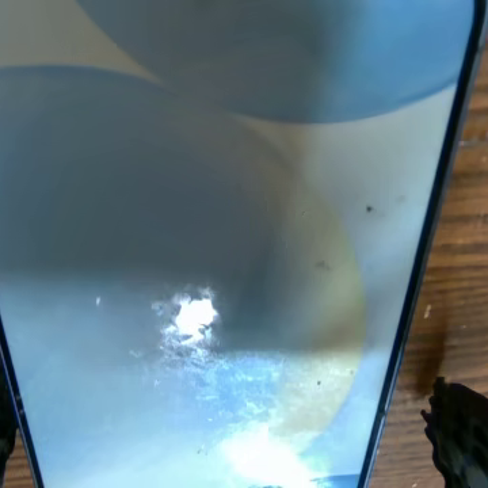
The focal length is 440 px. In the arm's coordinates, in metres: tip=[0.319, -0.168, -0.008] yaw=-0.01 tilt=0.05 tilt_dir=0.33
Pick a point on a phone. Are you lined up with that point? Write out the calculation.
Phone: pixel (202, 143)
Going straight down, the gripper lands at: (221, 400)
Offset right in the picture ~ -0.004 m
Offset up in the picture ~ 0.056 m
Picture right, in the arm's axes = (cos(yaw), sin(yaw)) = (cos(-0.01), sin(-0.01)) = (1.000, -0.010)
Picture up, in the arm's axes = (-sin(yaw), cos(yaw)) = (0.010, 1.000)
Move = offset right * picture right + offset up * picture up = -0.004 * (1.000, -0.010) + 0.056 * (0.010, 1.000) = (-0.003, 0.056) m
New position = tip + move = (0.319, -0.168) + (-0.003, 0.056) = (0.316, -0.112) m
Distance to move = sqrt((-0.003)**2 + 0.056**2) = 0.056 m
Lined up (within 0.02 m)? 0.056 >= 0.02, so no
